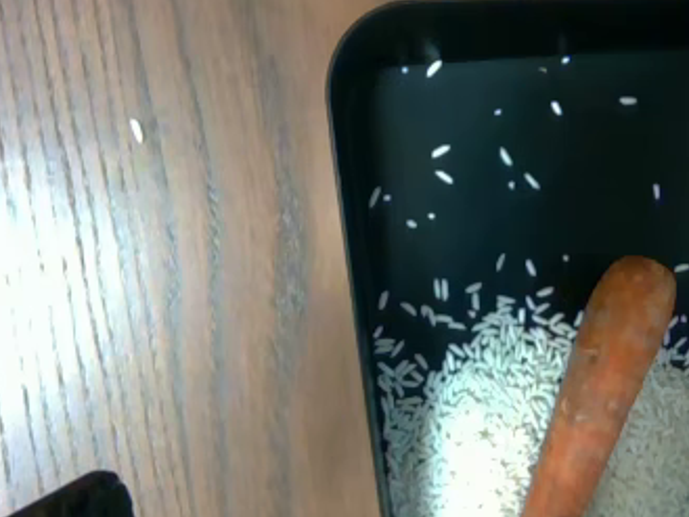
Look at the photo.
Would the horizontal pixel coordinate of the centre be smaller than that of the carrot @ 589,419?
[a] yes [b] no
[a]
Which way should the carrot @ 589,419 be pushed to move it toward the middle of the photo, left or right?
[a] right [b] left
[b]
